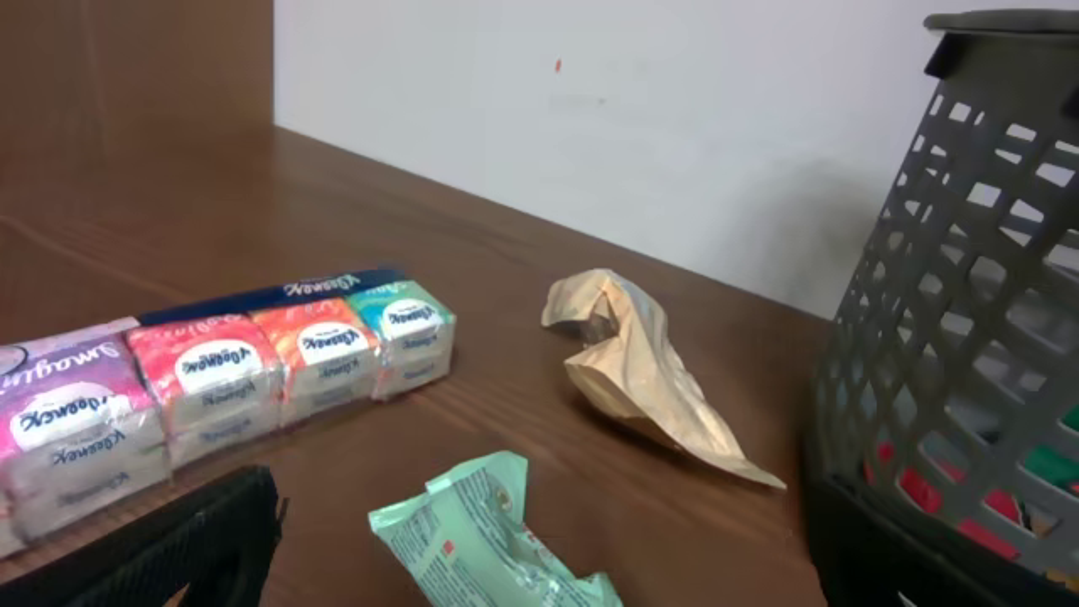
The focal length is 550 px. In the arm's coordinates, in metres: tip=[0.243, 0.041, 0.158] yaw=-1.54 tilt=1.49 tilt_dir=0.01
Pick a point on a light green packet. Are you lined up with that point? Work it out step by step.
Light green packet: pixel (456, 533)
Going straight down, the gripper lands: below the picture
Error right in the picture ≈ -0.005 m
Error up in the picture ≈ 0.087 m
Picture right, in the arm's axes = (cos(yaw), sin(yaw)) = (cos(-1.54), sin(-1.54)) = (0.031, -1.000)
Picture up, in the arm's axes = (-sin(yaw), cos(yaw)) = (1.000, 0.031)
Move = error right · picture right + error up · picture up = -0.005 · (0.031, -1.000) + 0.087 · (1.000, 0.031) = (0.087, 0.008) m
New position = tip + move = (0.243, 0.041) + (0.087, 0.008) = (0.330, 0.049) m
Distance to move = √(0.087² + 0.008²) = 0.087 m
Lined up (within 0.02 m)? 0.087 ≥ 0.02, so no
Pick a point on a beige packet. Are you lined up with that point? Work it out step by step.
Beige packet: pixel (631, 376)
Going straight down, the gripper lands: below the picture
Error right in the picture ≈ 0.086 m
Error up in the picture ≈ 0.206 m
Picture right, in the arm's axes = (cos(yaw), sin(yaw)) = (cos(-1.54), sin(-1.54)) = (0.031, -1.000)
Picture up, in the arm's axes = (-sin(yaw), cos(yaw)) = (1.000, 0.031)
Move = error right · picture right + error up · picture up = 0.086 · (0.031, -1.000) + 0.206 · (1.000, 0.031) = (0.209, -0.080) m
New position = tip + move = (0.243, 0.041) + (0.209, -0.080) = (0.452, -0.039) m
Distance to move = √(0.209² + (-0.080)²) = 0.224 m
Lined up (within 0.02 m)? 0.224 ≥ 0.02, so no
